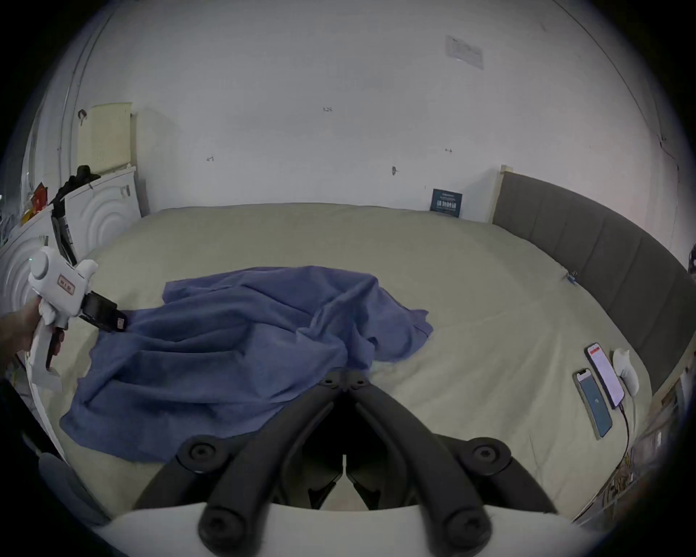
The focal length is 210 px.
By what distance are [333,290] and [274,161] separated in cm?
90.6

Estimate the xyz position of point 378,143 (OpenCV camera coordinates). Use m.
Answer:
(0.141, -0.629, 0.822)

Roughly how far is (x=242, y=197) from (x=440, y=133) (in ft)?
3.467

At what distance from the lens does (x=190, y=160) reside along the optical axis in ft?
2.649

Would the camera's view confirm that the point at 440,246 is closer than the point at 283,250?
No

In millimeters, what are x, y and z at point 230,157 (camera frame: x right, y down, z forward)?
(-605, -626, 828)

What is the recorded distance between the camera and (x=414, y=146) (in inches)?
32.22

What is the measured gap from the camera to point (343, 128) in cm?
78.3

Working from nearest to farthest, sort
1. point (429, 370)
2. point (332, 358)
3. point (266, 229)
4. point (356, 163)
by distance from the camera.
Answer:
point (332, 358), point (429, 370), point (266, 229), point (356, 163)

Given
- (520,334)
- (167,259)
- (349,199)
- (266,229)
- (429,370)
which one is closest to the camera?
(429,370)

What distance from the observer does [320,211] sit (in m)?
0.764

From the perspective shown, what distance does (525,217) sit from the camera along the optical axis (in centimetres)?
64.4

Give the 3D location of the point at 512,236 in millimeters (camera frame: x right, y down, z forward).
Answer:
(692, -176, 677)

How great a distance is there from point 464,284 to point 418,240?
8.61 inches

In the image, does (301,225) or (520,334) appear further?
(301,225)

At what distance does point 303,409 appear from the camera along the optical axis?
69 mm

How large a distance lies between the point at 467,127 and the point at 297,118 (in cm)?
83.1

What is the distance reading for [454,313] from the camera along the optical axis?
30.8 centimetres

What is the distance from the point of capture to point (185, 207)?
2.981 ft

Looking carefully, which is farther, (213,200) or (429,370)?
(213,200)

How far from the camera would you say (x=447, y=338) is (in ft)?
0.863

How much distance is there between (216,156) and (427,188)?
1.118 m

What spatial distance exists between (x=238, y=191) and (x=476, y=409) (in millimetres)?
1211
